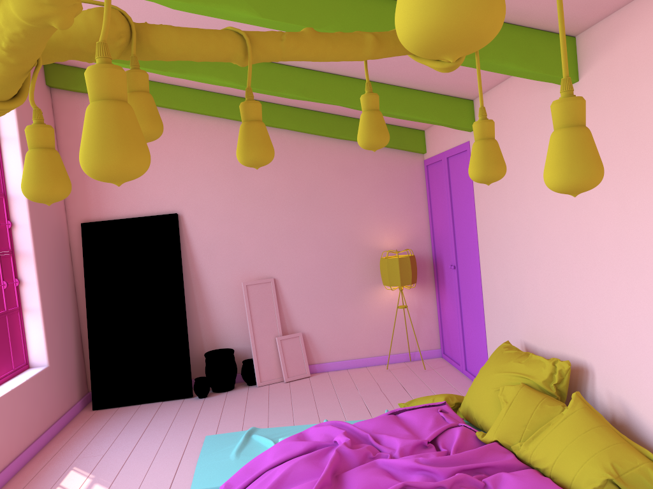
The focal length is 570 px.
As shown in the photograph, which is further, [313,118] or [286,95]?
[313,118]

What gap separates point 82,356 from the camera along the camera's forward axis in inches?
272

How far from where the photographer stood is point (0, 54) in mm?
1126

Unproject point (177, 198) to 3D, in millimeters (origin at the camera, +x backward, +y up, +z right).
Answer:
(-6991, 644, -1841)

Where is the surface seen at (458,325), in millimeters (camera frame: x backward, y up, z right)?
(-6562, -868, 1528)

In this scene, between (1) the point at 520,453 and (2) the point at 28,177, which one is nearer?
(2) the point at 28,177

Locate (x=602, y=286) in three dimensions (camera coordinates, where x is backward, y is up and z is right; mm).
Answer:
(-3567, -226, 1740)

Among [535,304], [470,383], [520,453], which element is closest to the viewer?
[520,453]

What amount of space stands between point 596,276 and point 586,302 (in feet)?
0.77

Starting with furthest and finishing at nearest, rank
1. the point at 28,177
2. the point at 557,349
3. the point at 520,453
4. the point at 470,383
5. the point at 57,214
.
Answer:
the point at 57,214
the point at 470,383
the point at 557,349
the point at 520,453
the point at 28,177

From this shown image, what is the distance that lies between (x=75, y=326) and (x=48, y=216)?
1384mm

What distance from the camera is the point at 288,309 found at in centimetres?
718

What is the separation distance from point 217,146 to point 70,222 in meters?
2.01

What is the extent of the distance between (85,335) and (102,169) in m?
6.79

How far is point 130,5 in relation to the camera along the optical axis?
430cm

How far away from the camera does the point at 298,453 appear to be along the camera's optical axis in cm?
383

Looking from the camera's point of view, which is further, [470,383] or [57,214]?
[57,214]

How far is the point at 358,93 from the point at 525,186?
1.78 metres

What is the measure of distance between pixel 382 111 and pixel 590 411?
124 inches

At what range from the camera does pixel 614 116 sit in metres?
3.26

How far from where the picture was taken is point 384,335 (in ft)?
24.0

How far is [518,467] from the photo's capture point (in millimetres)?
3399

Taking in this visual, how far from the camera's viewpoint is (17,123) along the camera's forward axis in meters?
5.79
